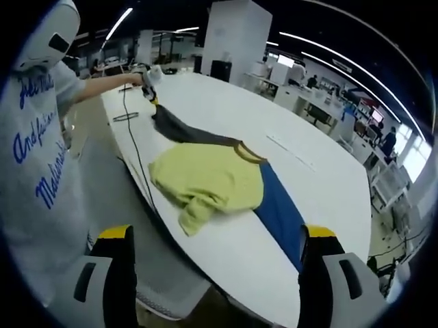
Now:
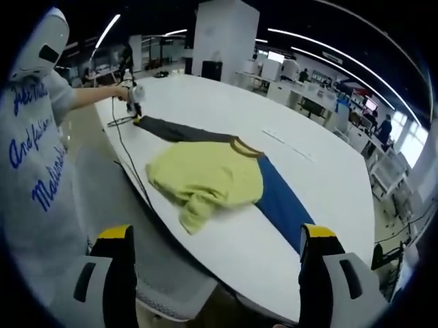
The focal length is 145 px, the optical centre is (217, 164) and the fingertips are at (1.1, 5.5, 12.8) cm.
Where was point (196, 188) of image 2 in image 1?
[197, 191]
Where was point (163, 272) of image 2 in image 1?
[159, 271]
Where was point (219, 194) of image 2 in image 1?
[219, 198]
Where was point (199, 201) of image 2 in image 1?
[199, 204]
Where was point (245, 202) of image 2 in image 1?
[244, 208]
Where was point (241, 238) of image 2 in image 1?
[237, 243]
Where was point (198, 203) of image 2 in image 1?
[197, 207]
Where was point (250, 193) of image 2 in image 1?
[250, 199]
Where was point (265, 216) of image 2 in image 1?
[263, 223]
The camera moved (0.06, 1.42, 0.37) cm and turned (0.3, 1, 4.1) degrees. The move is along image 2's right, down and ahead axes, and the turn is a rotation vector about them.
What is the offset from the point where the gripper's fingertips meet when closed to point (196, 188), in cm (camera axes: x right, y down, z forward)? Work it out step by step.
Same point in image 1: (197, 191)
Lens distortion: small
Without the rotation = (197, 191) rotated by (-0.3, -1, -4.1) degrees = (196, 193)
Disparity in y = 193 - 188 = 5 px, too small to triangulate
Depth ~ 34.6 cm
Right of the camera = (x - centre x) * depth / focal length = (196 - 217) * 34.6 / 145 = -5.0 cm
Down from the camera = (y - centre y) * depth / focal length = (188 - 164) * 34.6 / 145 = 5.7 cm
From the fingertips = (right, down, depth) - fingertips = (-5.0, 5.7, 34.6) - (1.1, 5.5, 12.8) = (-6.1, 0.2, 21.8) cm
Between the fingers? no
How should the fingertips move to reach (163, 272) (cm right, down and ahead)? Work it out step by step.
Same point in image 1: (159, 271)
Lens distortion: too large to triangulate
Depth ~ 21.4 cm
Right of the camera ~ -10.8 cm
Down from the camera ~ 21.8 cm
From the fingertips = (right, down, depth) - fingertips = (-10.8, 21.8, 21.4) - (1.1, 5.5, 12.8) = (-11.9, 16.3, 8.6) cm
Between the fingers? no
